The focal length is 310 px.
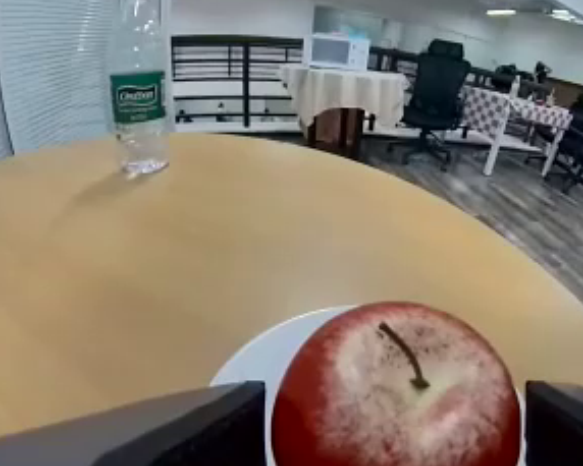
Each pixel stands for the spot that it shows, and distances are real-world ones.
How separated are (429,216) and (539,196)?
9.018 ft

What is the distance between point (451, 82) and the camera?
2.40 metres

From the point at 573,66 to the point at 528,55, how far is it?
861 mm

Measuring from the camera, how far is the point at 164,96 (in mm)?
384

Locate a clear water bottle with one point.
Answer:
(143, 92)

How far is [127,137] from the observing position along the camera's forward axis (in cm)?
37.9

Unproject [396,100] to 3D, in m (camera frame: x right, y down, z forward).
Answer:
(0.732, -1.009, 2.111)

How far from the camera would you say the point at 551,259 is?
53.56 inches

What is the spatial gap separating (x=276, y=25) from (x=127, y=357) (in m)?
5.44

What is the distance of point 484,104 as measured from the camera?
2.39 m

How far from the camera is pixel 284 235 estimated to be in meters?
0.28

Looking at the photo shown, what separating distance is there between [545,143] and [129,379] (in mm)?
4852

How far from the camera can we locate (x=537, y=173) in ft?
8.64

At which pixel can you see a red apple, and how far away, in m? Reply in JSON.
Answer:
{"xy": [400, 426], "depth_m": 0.072}

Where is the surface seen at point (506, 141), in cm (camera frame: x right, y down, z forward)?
(282.4, -132.0, 339.1)

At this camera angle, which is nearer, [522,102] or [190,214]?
[190,214]

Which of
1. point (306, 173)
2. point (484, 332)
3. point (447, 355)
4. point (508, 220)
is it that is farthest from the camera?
point (508, 220)

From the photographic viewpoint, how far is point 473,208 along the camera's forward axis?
1902 millimetres

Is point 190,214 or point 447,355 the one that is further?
point 190,214
